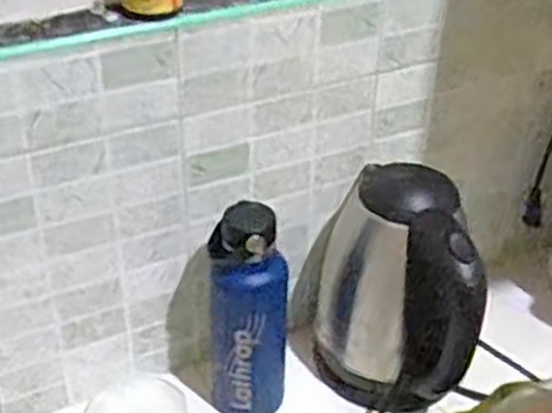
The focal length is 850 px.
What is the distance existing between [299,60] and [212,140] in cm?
10.6

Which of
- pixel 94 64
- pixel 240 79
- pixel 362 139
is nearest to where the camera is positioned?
pixel 94 64

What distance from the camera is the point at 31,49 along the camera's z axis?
2.098 ft

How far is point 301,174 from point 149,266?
171 mm

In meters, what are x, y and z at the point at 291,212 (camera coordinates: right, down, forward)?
(0.015, 0.006, 0.856)

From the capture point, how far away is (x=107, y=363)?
84.2 cm

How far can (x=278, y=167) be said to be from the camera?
0.81 meters

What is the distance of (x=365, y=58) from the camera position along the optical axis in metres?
0.79

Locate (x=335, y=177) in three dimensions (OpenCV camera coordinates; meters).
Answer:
(0.059, -0.029, 0.856)

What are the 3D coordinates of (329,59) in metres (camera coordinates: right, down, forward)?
(0.049, -0.135, 0.777)

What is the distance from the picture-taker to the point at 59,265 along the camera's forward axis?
2.474ft

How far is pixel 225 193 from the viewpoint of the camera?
0.80 m

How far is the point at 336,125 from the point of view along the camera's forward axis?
0.82 meters

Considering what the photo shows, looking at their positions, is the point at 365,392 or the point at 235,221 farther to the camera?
the point at 365,392

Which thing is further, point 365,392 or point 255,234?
point 365,392

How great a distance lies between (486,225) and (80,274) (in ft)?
1.62

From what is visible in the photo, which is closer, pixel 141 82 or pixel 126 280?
pixel 141 82

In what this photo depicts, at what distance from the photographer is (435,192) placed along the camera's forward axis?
0.79 metres

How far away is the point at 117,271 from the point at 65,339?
0.274ft

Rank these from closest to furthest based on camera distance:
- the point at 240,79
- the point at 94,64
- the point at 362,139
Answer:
the point at 94,64 → the point at 240,79 → the point at 362,139

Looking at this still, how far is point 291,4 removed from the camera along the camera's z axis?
725mm

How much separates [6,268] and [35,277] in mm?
28

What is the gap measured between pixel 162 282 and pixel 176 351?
12.9 cm
